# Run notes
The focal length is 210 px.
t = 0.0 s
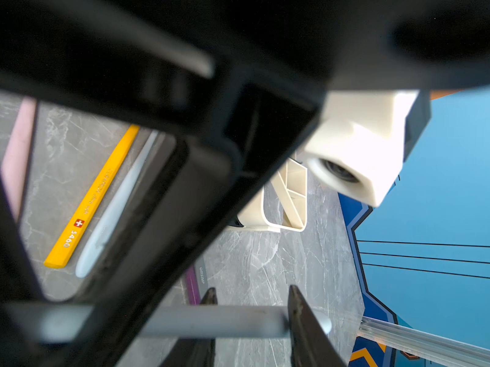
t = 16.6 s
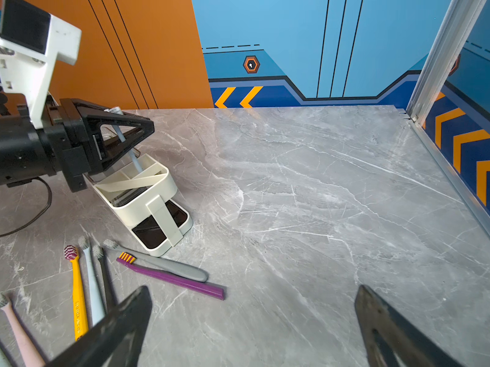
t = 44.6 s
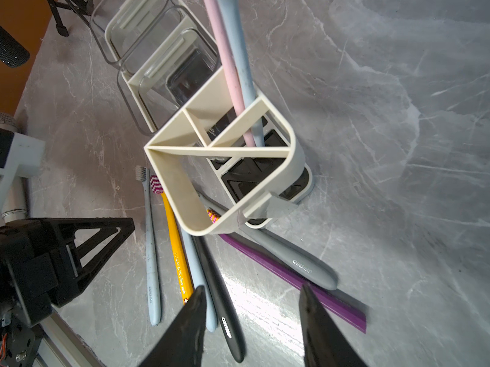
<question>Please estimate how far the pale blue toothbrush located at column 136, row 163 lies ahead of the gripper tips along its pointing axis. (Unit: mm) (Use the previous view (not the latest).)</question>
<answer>216 millimetres</answer>
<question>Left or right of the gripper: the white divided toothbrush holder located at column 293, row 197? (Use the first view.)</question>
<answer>right</answer>
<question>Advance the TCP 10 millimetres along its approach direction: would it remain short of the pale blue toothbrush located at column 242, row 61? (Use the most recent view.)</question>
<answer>yes</answer>
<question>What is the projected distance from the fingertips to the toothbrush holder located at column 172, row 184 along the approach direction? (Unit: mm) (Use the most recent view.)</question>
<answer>54 millimetres</answer>
